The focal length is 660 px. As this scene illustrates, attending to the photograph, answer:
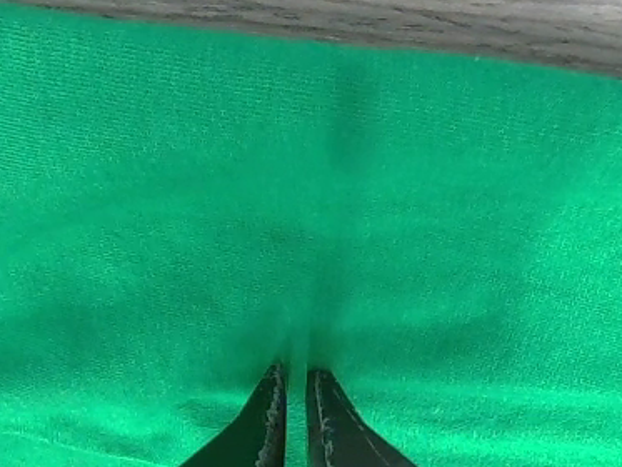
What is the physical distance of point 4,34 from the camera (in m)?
0.119

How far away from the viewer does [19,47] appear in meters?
0.119

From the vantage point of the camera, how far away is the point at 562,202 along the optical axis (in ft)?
0.394

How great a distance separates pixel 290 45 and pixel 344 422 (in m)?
0.064

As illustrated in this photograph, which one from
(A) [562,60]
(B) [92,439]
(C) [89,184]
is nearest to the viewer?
(A) [562,60]

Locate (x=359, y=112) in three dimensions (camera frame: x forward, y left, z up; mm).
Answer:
(118, -9, 21)

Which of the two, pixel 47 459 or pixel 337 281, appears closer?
pixel 337 281

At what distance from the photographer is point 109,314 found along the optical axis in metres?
0.145

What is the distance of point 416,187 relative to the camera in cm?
12.3

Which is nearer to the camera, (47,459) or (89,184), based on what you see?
(89,184)

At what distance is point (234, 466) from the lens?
0.290ft

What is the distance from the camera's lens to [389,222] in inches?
4.99

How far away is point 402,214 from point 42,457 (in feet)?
0.382

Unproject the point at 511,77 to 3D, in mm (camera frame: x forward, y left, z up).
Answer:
(112, -33, 26)

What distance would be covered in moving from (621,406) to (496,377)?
29mm

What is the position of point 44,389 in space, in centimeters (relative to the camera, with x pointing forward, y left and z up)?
(15.4, 6.4, -3.8)

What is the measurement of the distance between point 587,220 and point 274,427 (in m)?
0.068

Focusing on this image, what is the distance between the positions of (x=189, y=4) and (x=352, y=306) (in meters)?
0.065

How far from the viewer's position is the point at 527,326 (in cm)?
13.4

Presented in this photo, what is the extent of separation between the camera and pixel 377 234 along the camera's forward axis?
0.421 feet

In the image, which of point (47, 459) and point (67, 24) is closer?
point (67, 24)

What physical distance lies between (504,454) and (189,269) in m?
0.085

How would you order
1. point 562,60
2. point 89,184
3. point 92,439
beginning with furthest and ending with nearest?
point 92,439, point 89,184, point 562,60
